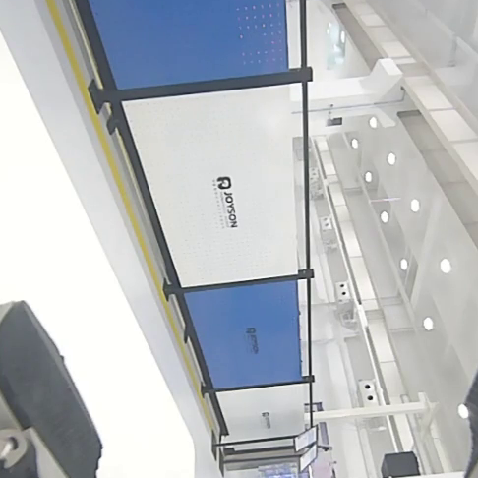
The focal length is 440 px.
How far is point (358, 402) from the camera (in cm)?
581.8
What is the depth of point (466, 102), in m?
5.22
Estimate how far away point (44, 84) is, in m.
1.70
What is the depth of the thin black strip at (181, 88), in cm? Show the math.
Physical size ≈ 92.1 cm
Endpoints: (106, 98), (311, 73)
Apparent size = √((311 - 106)² + (98 - 73)²) = 207 px
Depth = focal length × physical size / apparent size = 440 × 92.1 / 207 = 195.8 cm
